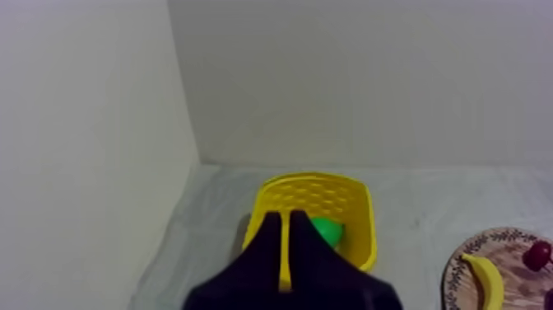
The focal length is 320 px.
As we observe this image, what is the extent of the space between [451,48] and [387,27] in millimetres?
151

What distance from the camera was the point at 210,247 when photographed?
0.589m

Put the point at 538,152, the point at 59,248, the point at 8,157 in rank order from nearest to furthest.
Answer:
the point at 8,157 → the point at 59,248 → the point at 538,152

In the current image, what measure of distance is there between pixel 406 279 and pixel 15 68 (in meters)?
0.648

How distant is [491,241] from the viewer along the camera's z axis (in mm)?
504

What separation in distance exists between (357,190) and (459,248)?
233 millimetres

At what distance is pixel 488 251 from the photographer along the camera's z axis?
0.489m

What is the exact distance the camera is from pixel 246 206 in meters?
0.682

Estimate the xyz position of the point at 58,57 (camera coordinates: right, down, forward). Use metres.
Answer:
(-0.286, -0.132, 0.332)

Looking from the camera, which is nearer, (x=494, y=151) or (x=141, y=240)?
(x=141, y=240)

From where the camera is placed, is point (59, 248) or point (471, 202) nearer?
point (59, 248)

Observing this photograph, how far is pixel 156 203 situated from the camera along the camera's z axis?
61.1cm

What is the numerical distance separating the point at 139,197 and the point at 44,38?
0.337 m

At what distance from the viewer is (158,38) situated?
58.9cm

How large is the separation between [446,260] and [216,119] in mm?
589

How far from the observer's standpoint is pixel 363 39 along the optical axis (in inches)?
23.76

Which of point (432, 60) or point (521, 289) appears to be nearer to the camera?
point (521, 289)

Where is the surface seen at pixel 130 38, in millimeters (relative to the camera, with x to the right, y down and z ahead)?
(-258, -210, 492)

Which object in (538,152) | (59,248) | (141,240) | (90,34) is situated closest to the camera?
(59,248)

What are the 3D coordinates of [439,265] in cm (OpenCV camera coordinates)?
(29.4, 19.5, 49.5)

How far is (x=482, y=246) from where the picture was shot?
1.644 feet

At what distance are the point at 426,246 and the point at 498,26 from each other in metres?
0.496

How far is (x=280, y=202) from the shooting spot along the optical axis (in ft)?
1.954
